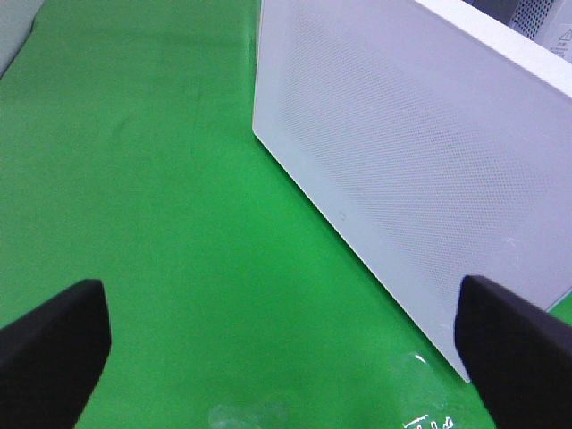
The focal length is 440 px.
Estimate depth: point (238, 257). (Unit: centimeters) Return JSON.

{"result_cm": 42.1}

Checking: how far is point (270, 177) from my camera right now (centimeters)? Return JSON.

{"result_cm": 49.4}

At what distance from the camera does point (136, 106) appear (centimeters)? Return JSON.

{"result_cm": 55.8}

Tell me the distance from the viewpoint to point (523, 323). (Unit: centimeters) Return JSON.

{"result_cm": 9.3}

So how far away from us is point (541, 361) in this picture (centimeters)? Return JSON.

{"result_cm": 8.7}

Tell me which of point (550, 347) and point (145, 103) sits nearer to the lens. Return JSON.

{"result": "point (550, 347)"}

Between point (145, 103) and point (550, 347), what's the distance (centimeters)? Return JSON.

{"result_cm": 55.1}

